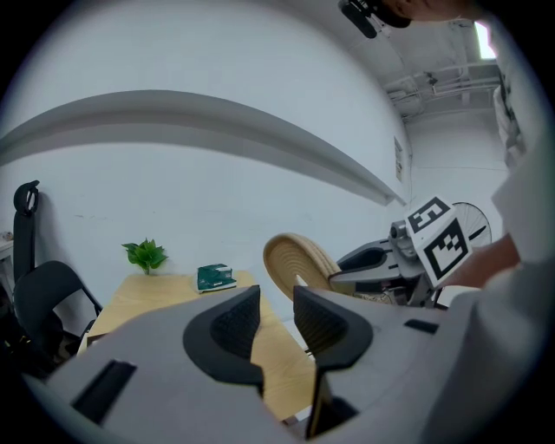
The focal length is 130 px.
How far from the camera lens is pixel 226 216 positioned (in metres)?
0.614

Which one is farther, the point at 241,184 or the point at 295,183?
the point at 295,183

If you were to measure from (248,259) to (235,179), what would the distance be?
42.6 centimetres

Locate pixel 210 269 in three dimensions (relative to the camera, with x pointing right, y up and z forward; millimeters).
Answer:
(-291, -205, 515)

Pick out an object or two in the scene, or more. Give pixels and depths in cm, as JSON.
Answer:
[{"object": "lid", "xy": [292, 258], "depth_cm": 22.8}]

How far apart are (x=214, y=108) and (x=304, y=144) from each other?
1.706 ft

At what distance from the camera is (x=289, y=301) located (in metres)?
0.884

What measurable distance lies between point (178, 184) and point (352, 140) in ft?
3.542

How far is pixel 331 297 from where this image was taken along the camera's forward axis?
0.254 feet

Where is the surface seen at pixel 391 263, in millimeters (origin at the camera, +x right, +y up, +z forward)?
(151, -54, 137)

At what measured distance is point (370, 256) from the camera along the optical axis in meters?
0.188

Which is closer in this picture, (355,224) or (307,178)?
(307,178)

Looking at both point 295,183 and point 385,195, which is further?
point 385,195

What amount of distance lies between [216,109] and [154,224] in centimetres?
57.3

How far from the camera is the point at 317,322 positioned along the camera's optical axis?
0.231 ft

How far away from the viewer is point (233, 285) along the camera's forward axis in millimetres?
523

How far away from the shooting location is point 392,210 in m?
1.619

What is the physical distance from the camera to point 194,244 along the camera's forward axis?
55.6 cm
